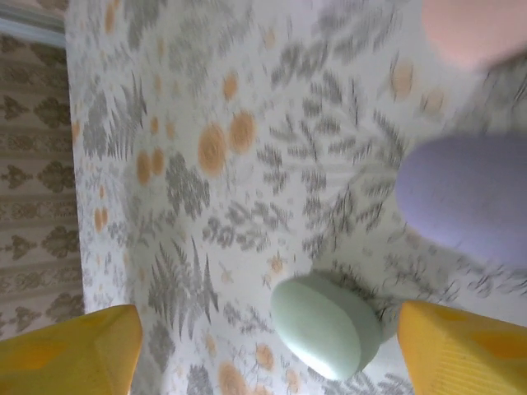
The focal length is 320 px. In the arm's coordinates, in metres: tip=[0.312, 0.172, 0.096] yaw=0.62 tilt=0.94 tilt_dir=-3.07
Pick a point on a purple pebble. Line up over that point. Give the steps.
Purple pebble: at (464, 206)
Spot straight below the gripper: (406, 272)
Offset right in the image: about 0.033 m
Offset up in the image: about 0.031 m
Image right, in the arm's axes = (cos(yaw), sin(yaw)) = (cos(0.62), sin(0.62)) = (0.814, 0.581)
Image up, in the arm's axes = (-sin(yaw), cos(yaw)) = (-0.581, 0.814)
Move = offset right * image right + offset up * image up = 0.033 * (0.814, 0.581) + 0.031 * (-0.581, 0.814) = (0.009, 0.044) m
Target = tip + move = (0.312, 0.172) + (0.009, 0.044) = (0.321, 0.216) m
Distance to move = sqrt(0.009^2 + 0.044^2) = 0.045 m
Lined up before the move (within 0.02 m)? 0.045 >= 0.02, so no
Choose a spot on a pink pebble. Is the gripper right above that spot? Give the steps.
Pink pebble: at (478, 28)
Spot straight below the gripper: (406, 272)
Offset right in the image: about 0.038 m
Offset up in the image: about 0.088 m
Image right, in the arm's axes = (cos(yaw), sin(yaw)) = (cos(0.62), sin(0.62)) = (0.814, 0.581)
Image up, in the arm's axes = (-sin(yaw), cos(yaw)) = (-0.581, 0.814)
Move = offset right * image right + offset up * image up = 0.038 * (0.814, 0.581) + 0.088 * (-0.581, 0.814) = (-0.020, 0.094) m
Target = tip + move = (0.312, 0.172) + (-0.020, 0.094) = (0.292, 0.266) m
Distance to move = sqrt((-0.020)^2 + 0.094^2) = 0.096 m
Lined up (within 0.02 m)? 0.096 >= 0.02, so no
